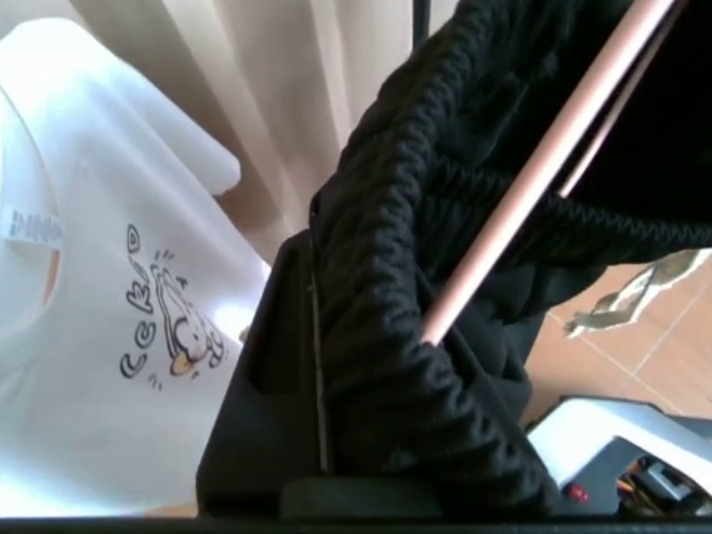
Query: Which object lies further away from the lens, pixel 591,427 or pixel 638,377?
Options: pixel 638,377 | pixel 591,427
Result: pixel 638,377
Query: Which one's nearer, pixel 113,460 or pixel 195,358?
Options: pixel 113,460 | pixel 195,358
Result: pixel 113,460
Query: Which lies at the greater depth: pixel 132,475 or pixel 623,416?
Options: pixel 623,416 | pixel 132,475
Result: pixel 623,416
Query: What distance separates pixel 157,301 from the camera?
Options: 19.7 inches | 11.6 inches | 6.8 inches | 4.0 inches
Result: 19.7 inches
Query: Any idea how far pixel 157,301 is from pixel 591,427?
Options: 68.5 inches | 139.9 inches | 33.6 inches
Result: 33.6 inches
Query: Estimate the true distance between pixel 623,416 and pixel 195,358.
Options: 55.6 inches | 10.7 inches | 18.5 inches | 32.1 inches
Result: 32.1 inches
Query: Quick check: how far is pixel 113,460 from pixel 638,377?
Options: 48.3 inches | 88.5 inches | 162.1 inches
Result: 48.3 inches
